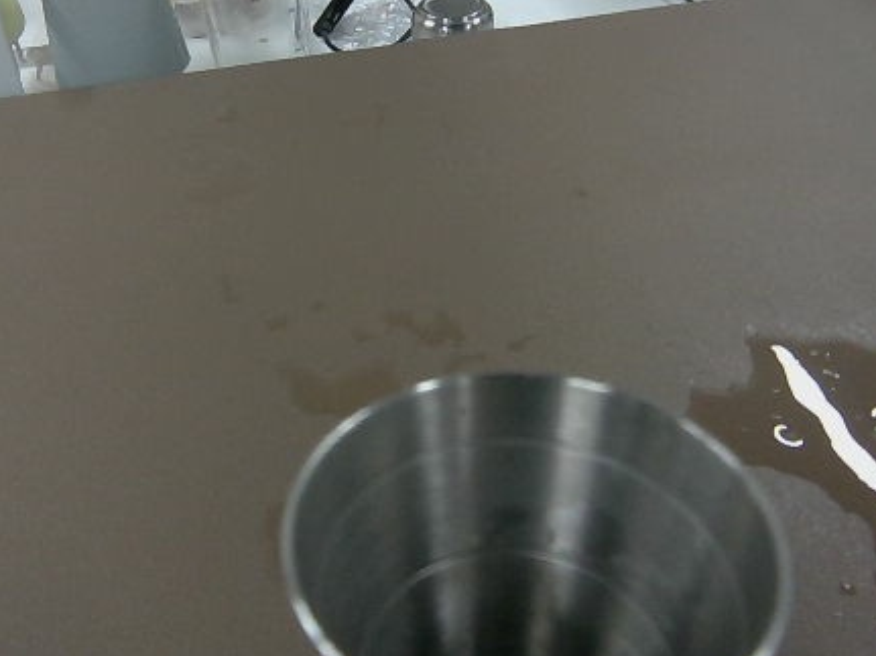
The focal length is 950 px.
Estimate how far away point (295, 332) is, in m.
0.325
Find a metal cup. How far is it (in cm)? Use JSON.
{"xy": [509, 541], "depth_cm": 20.4}
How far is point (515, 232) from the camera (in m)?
0.361
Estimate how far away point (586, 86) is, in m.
0.446
